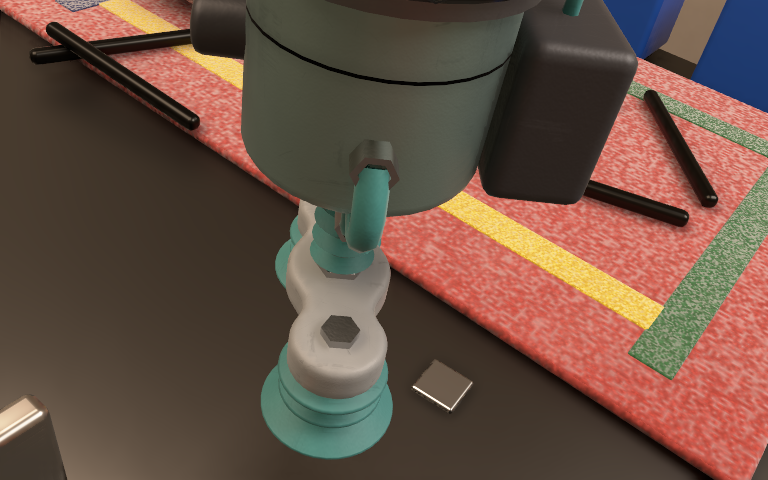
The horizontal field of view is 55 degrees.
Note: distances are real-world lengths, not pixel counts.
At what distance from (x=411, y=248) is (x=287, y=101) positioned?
338 mm

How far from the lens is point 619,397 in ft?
1.304

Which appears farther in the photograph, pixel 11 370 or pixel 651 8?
pixel 651 8

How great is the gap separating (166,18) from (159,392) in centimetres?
40.1

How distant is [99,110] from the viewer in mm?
550

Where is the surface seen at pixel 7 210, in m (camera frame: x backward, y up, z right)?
(-0.456, 0.018, -0.233)

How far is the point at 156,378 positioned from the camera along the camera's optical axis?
378 millimetres

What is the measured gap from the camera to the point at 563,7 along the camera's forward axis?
142 millimetres

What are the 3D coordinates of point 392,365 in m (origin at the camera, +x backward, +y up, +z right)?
(-0.405, -0.069, 0.005)

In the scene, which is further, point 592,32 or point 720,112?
point 720,112

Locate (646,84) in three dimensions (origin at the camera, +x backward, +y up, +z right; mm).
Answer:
(-687, 145, 245)

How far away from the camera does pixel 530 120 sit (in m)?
0.140

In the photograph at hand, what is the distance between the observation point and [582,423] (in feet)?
1.291

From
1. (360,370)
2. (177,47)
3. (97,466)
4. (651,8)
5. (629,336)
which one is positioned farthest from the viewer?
(651,8)

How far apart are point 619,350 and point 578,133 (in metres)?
0.310

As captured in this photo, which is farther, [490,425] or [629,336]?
[629,336]

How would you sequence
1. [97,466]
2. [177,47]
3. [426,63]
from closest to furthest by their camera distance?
[426,63], [97,466], [177,47]

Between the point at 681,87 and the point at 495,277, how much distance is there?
35.8 cm

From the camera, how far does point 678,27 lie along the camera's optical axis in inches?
79.80

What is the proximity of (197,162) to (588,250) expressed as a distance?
0.276 metres

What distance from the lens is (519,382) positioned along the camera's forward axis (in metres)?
0.409

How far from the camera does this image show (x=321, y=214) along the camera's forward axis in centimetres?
17.2

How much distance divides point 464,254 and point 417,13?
0.362 meters
